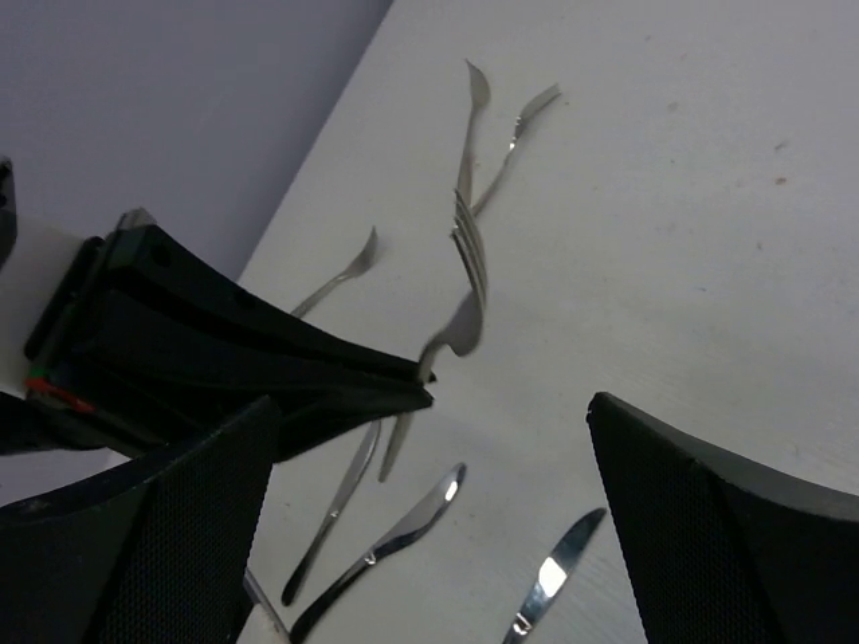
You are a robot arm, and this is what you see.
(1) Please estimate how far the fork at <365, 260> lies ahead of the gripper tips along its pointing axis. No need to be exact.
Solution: 13in
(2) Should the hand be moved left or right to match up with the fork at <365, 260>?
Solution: Left
